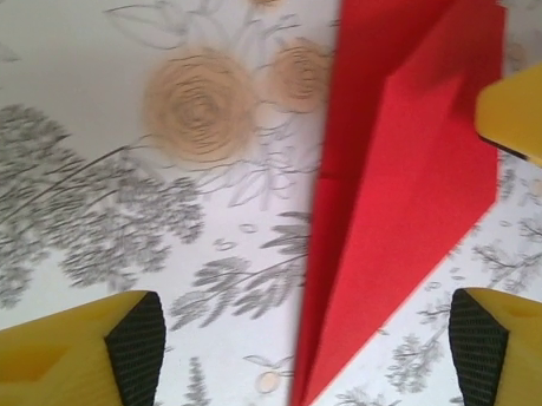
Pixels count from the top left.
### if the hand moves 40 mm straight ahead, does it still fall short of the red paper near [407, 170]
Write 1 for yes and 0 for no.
1

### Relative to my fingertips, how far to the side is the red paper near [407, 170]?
The TCP must translate sideways to align with the red paper near [407, 170], by 41 mm to the right.

